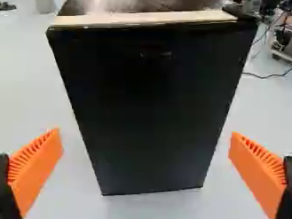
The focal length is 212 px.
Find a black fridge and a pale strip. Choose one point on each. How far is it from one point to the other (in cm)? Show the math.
Black fridge: pixel (148, 106), depth ≈ 60.4 cm
Pale strip: pixel (139, 19), depth ≈ 48.8 cm
Offset in the image plane ≈ 21.2 cm
Depth offset = 60.4 − 48.8 = 11.6 cm
Distance = √(offset in the image plane² + depth offset²) = √(21.2² + 11.6²) = 24.2 cm
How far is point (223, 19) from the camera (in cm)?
48.6
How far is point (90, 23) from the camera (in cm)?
47.5
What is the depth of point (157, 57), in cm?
50.2
